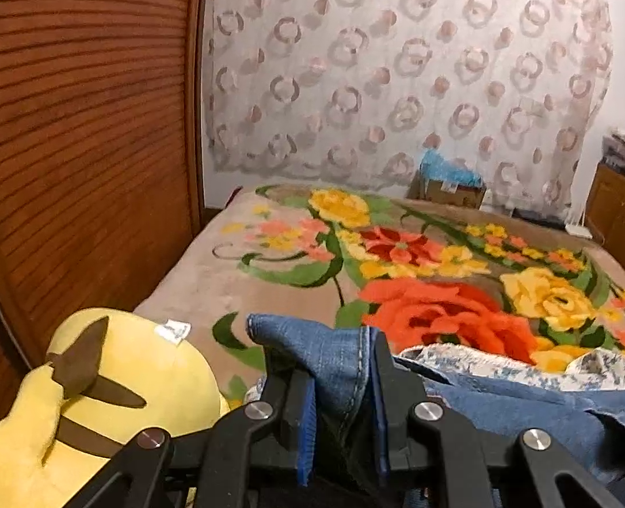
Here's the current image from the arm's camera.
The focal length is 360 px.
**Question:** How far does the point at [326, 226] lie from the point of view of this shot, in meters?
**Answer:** 1.001 m

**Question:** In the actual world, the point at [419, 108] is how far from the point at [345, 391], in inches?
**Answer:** 71.6 in

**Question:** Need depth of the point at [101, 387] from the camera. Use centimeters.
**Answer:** 28.4 cm

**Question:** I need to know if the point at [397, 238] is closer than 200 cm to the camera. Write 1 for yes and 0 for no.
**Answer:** 1

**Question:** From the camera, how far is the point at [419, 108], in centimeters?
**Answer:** 165.0 cm

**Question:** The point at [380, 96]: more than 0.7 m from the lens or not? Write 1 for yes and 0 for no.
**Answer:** 1

